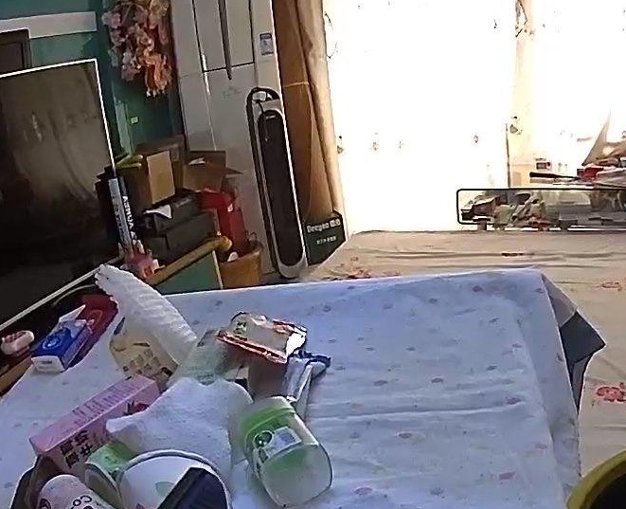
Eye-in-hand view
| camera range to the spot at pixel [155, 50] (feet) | 8.6 |
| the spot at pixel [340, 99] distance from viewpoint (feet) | 10.3 |
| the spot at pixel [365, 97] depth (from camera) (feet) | 10.2 |
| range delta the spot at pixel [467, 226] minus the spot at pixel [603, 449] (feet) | 5.6 |
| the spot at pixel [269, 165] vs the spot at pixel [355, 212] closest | spot at pixel [269, 165] |
